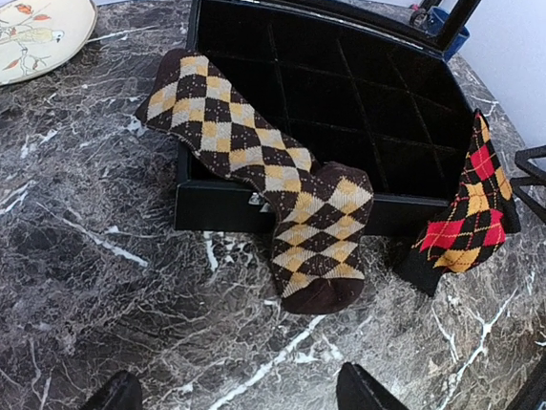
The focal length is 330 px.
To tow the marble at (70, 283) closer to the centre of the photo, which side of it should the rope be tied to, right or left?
right
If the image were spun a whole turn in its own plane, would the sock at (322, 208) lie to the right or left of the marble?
right
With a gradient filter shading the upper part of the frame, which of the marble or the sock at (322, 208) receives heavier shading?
the sock
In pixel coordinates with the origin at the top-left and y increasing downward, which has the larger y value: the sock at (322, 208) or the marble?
the marble
